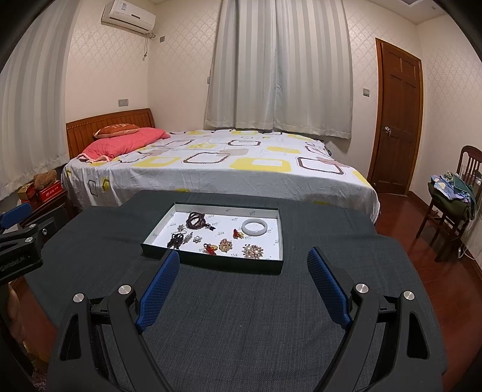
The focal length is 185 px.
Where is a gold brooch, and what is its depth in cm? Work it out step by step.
Pixel: (253, 251)
Endpoints: (242, 251), (263, 252)
Size in pixels = sqrt((263 - 242)**2 + (252 - 251)**2) = 21 px
Actual size ~ 4.8 cm
Distance from the camera = focal length * actual size / size in pixels = 185 * 4.8 / 21 = 42.3 cm
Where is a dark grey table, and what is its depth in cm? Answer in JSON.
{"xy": [241, 317], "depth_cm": 27.2}
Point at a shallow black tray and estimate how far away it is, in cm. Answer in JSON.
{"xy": [211, 263], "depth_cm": 36.9}
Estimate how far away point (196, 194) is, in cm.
72.9
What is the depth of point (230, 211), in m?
0.547
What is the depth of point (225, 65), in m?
1.630
